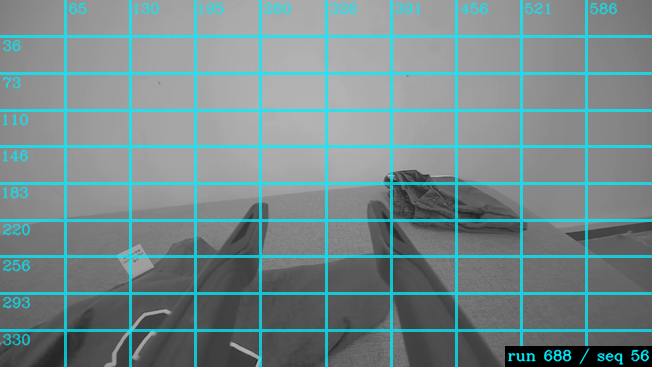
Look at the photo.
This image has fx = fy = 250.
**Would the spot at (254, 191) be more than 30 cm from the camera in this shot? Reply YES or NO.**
YES

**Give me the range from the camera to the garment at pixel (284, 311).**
About 22.6 cm

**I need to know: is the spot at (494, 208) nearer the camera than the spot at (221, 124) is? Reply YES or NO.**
YES

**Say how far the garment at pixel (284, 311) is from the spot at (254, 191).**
About 48.9 cm

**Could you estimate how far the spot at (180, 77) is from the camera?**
About 55.7 cm

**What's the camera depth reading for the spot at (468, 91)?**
About 58.8 cm

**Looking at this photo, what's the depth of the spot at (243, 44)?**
About 53.7 cm

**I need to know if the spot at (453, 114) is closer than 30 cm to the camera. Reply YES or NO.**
NO

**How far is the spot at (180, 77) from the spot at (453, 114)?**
About 65.1 cm

